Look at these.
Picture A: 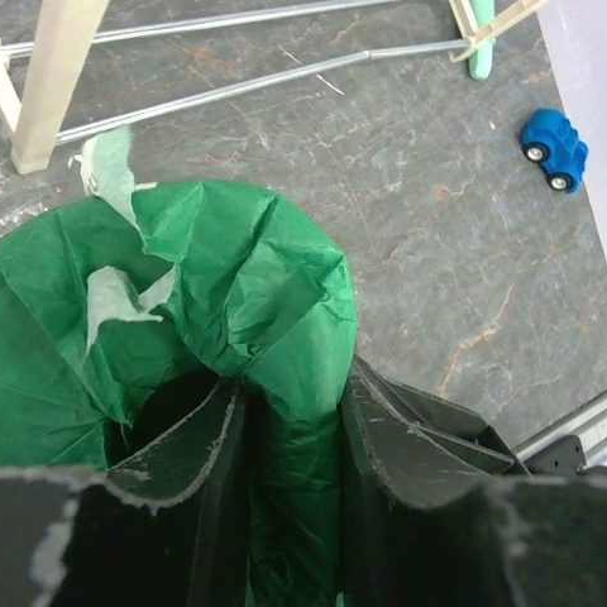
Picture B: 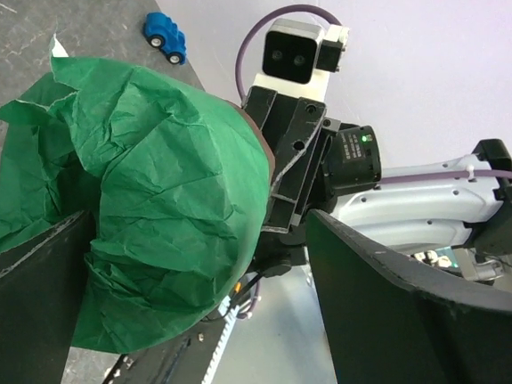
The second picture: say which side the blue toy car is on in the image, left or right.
left
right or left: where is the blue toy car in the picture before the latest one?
right
